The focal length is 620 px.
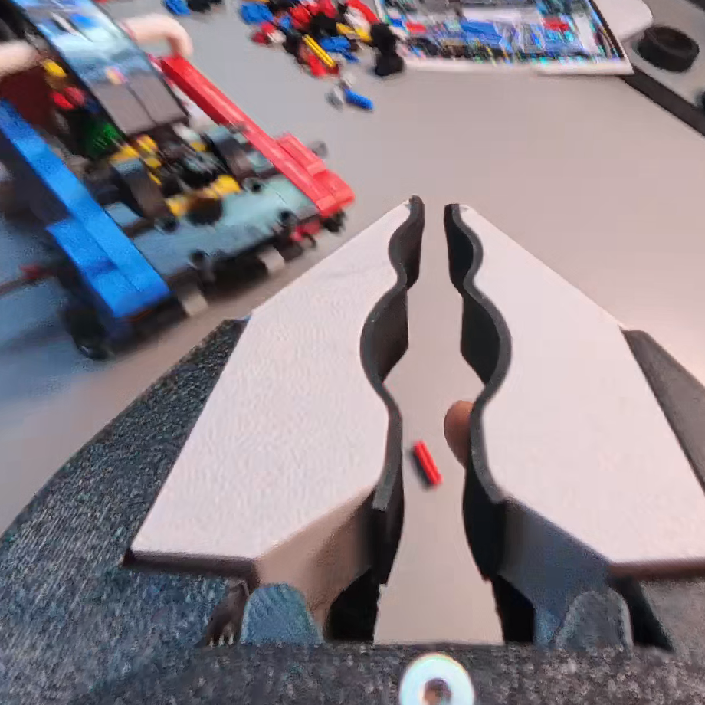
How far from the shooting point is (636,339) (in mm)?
88

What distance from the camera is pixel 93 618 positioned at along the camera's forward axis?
0.07 meters

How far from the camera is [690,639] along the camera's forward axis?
57 mm

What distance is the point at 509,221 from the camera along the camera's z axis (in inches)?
11.29

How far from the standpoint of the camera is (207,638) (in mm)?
64

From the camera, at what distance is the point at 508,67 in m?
0.36
